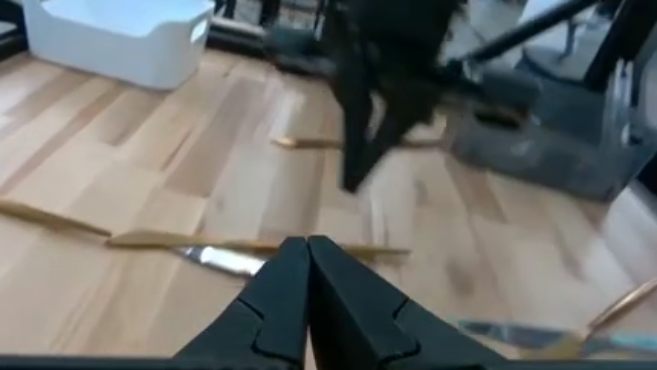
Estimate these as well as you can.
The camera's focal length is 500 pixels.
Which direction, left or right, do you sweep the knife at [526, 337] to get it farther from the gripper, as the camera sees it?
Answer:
right
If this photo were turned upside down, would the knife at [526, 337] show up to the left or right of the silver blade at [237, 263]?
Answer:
left
